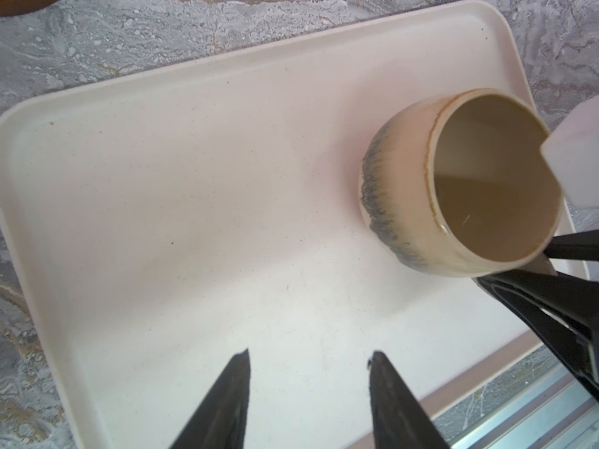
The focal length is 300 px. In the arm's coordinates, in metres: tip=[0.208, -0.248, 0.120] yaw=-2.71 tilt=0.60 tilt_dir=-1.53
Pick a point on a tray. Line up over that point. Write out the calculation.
Tray: at (166, 215)
Going straight down, the gripper lands at: (265, 294)
Offset right in the picture ≈ -0.063 m
Offset up in the picture ≈ 0.050 m
Picture right, in the arm's axes = (cos(yaw), sin(yaw)) = (cos(-2.71), sin(-2.71)) = (-0.908, -0.418)
Picture up, in the arm's axes = (-sin(yaw), cos(yaw)) = (0.418, -0.908)
Move = offset right × picture right + offset up × picture up = -0.063 × (-0.908, -0.418) + 0.050 × (0.418, -0.908) = (0.078, -0.019) m
Goal = tip + move = (0.208, -0.248) + (0.078, -0.019) = (0.286, -0.267) m
Length of the move = √(0.078² + (-0.019)²) = 0.080 m
Lined up before moving (within 0.02 m)? 0.080 ≥ 0.02, so no
